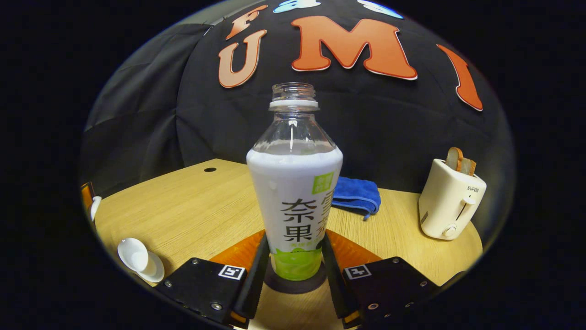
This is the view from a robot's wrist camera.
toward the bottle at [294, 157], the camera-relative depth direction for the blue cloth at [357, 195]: closer
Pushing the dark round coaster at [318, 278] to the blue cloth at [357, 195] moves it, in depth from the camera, farther
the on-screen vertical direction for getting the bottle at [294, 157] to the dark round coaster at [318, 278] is down
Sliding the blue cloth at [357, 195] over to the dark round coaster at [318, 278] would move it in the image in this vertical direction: down.
